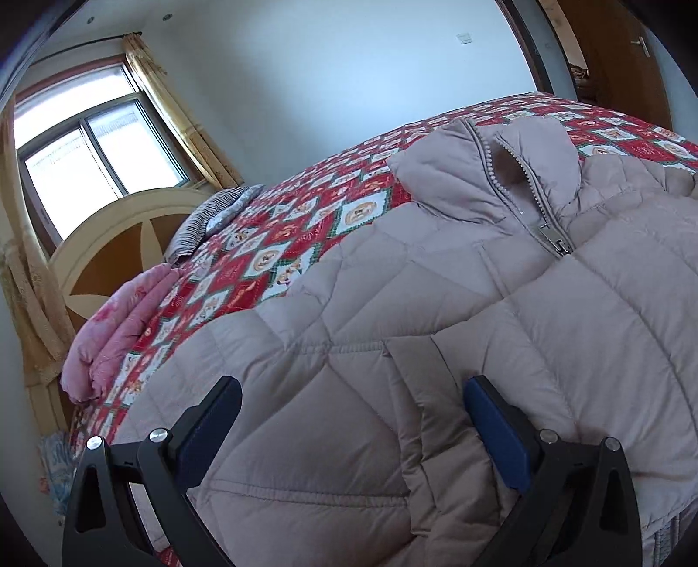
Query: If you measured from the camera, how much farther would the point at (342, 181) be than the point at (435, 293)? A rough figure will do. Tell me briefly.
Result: 446 mm.
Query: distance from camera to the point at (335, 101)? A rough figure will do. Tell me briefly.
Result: It's roughly 1638 mm from the lens.
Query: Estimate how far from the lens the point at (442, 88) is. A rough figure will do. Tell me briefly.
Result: The camera is 1422 mm from the point at (442, 88).
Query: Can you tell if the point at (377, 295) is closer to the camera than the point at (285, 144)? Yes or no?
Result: yes
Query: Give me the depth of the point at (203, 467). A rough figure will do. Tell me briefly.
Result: 66 mm.
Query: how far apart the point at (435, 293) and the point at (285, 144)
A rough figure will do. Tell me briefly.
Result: Straight line: 2286 mm.
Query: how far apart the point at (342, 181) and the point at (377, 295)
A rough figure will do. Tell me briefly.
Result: ~514 mm
